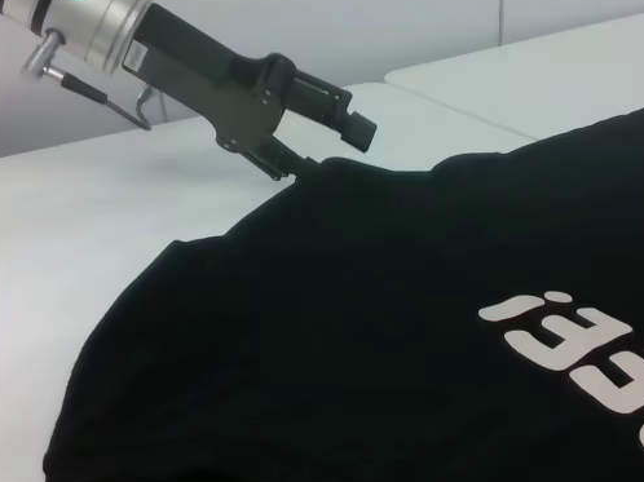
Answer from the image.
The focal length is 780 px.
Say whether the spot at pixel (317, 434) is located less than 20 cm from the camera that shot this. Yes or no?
no
